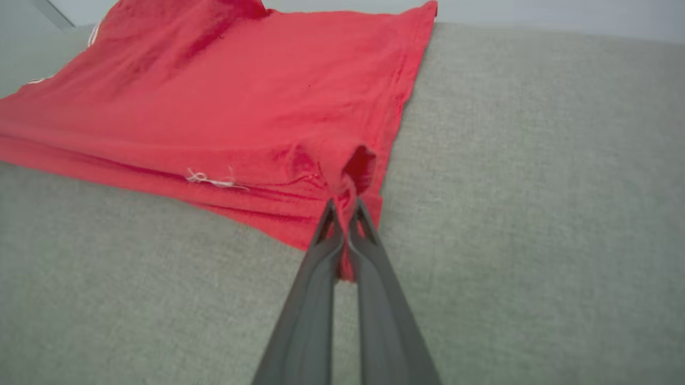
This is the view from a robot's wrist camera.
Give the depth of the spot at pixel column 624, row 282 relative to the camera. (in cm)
12.0 cm.
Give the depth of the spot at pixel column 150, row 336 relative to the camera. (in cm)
13.7 cm.
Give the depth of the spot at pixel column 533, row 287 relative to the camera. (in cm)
12.4 cm.
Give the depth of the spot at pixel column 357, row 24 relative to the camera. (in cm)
24.9 cm.
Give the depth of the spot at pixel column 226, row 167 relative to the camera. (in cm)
16.2 cm.
